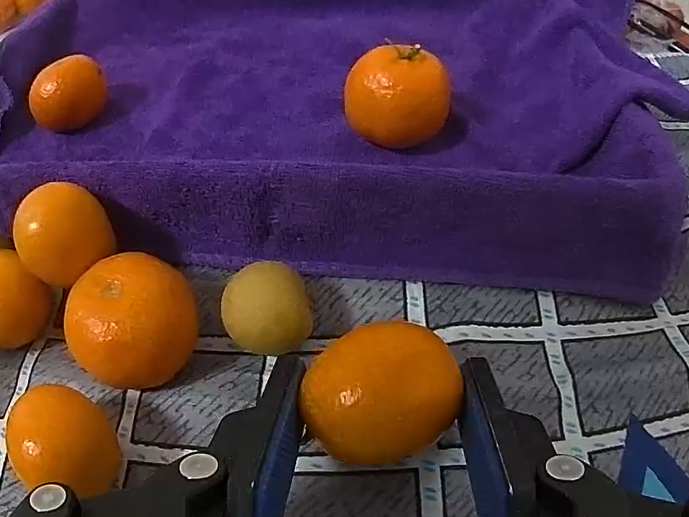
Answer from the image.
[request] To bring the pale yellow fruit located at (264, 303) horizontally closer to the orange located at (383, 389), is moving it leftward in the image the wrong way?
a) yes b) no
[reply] a)
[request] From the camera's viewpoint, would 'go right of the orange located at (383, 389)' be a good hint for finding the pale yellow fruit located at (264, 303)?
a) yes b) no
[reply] b)
